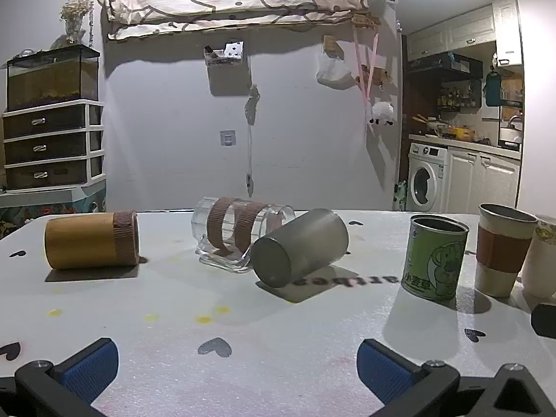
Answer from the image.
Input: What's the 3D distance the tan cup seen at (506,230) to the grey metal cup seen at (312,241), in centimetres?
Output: 23.3 centimetres
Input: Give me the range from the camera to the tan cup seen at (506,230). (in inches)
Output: 12.9 inches
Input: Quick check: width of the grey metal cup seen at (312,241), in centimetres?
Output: 6.2 centimetres
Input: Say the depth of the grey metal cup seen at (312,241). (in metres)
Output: 0.401 metres
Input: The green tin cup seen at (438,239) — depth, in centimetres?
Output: 34.5 centimetres
